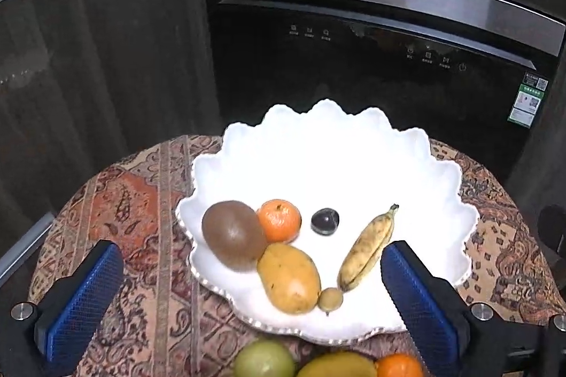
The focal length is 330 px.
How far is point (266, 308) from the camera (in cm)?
25.2
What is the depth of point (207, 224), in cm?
28.2
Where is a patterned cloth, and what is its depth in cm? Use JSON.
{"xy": [133, 216], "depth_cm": 36.8}
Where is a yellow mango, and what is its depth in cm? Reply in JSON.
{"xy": [289, 277], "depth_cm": 25.6}
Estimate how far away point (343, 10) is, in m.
0.448
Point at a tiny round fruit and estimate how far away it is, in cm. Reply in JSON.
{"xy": [331, 300], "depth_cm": 25.4}
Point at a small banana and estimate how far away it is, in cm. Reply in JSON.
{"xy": [366, 249], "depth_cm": 28.0}
